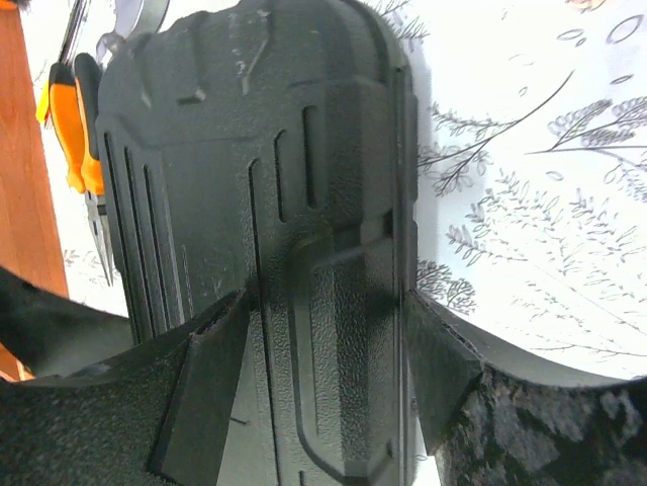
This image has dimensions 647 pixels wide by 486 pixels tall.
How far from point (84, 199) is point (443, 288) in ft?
0.963

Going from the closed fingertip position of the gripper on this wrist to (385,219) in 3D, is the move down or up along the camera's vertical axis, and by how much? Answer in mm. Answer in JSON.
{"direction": "up", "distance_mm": 28}

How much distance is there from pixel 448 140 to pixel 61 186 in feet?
1.070

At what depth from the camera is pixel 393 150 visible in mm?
128

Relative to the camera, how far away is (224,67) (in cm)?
13.5

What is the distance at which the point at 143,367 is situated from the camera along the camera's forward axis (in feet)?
0.246

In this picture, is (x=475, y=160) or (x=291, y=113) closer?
(x=291, y=113)

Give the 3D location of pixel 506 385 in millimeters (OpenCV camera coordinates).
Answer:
(29, 22, 64)

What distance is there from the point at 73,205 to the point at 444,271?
12.29 inches

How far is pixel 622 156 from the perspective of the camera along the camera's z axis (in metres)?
0.136

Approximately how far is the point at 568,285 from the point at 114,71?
8.11 inches

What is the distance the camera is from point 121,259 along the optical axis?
7.41 inches

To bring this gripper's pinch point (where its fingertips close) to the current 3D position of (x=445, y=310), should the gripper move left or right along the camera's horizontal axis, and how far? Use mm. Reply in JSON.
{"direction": "right", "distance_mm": 35}

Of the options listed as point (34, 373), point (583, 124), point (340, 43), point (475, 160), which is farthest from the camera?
point (34, 373)

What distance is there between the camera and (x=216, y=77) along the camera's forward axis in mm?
138

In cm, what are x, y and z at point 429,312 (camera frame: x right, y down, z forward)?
(3.0, 1.9, 11.5)

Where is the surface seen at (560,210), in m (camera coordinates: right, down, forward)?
(0.089, -0.014, 0.149)

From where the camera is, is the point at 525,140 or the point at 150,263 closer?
the point at 525,140

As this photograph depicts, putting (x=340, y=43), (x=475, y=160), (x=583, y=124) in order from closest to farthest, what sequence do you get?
(x=340, y=43), (x=583, y=124), (x=475, y=160)

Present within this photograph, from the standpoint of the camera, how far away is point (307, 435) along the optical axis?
14.8 centimetres

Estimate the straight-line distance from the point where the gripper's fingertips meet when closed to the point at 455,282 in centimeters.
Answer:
6.4

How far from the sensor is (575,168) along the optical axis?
0.144 meters

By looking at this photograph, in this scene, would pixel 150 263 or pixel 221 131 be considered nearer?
pixel 221 131

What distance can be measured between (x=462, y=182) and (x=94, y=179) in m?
0.247

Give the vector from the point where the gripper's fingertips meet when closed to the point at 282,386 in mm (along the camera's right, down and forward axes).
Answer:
(-16, 34, 1)

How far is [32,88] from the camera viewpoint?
1.062 feet

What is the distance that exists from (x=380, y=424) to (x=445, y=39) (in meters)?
0.150
